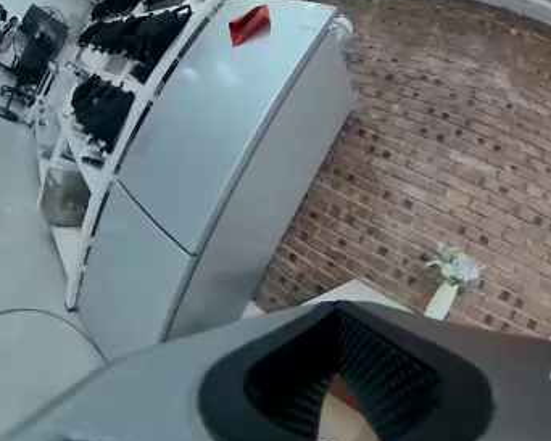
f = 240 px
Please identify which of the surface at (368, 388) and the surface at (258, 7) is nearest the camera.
surface at (368, 388)
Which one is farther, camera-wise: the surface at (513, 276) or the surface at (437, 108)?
surface at (437, 108)
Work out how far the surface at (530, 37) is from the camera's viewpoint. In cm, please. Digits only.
63.2
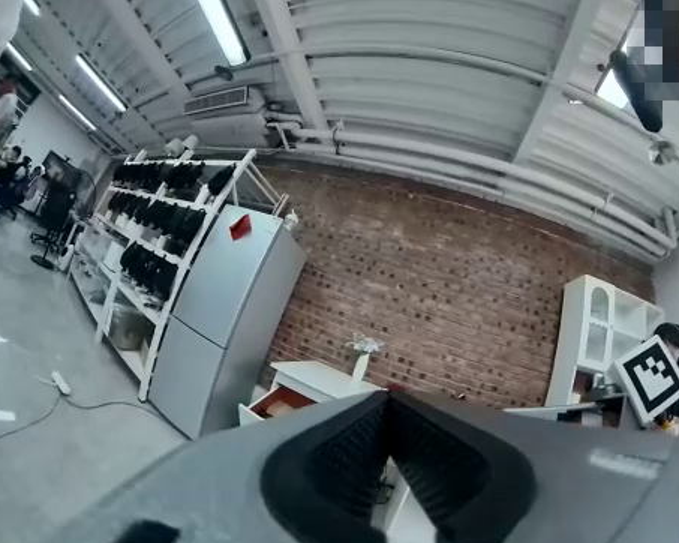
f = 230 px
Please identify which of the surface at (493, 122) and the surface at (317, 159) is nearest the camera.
surface at (493, 122)
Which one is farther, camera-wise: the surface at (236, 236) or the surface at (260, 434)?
surface at (236, 236)
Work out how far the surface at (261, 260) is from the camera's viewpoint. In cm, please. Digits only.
138.7
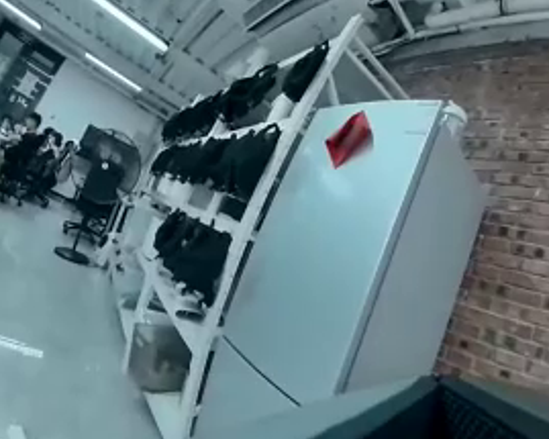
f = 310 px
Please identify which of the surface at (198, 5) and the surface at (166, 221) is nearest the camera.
surface at (166, 221)
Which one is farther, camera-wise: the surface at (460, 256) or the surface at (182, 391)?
surface at (182, 391)
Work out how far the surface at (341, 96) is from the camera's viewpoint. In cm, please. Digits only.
156.5
